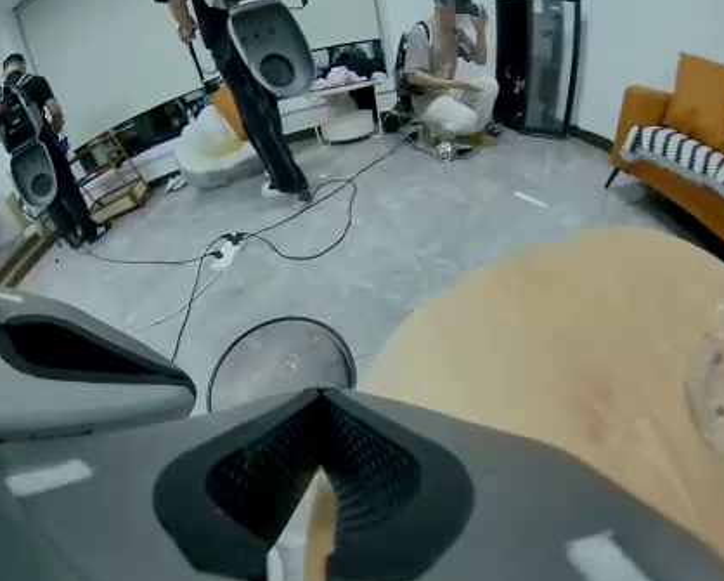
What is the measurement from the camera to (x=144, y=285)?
38.63 inches

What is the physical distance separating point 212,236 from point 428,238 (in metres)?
1.031

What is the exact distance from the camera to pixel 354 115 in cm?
187.2

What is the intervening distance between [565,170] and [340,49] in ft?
7.151

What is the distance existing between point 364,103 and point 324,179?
3.890 ft

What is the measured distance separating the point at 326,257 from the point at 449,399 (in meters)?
0.845

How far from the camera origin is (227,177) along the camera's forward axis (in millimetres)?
1637

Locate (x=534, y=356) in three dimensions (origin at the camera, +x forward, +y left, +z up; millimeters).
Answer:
(162, -114, -45)

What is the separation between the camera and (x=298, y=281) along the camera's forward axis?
0.885 metres

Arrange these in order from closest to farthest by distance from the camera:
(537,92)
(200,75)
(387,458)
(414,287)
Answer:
(387,458)
(414,287)
(537,92)
(200,75)

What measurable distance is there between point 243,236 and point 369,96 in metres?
1.795

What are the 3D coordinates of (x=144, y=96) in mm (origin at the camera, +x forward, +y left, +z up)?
(1595, 2033, 1832)

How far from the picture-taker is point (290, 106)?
6.638 feet

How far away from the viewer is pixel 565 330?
0.555 feet

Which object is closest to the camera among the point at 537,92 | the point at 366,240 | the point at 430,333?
the point at 430,333

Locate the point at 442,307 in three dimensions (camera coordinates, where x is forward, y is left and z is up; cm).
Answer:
(20.0, -6.1, -1.4)

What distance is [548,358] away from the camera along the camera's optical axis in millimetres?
159

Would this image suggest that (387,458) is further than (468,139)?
No

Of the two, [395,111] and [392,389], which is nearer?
[392,389]

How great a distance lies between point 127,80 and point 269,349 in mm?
3002

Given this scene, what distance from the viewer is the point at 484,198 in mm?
1110

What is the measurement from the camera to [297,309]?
2.632 ft

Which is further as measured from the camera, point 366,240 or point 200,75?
point 200,75
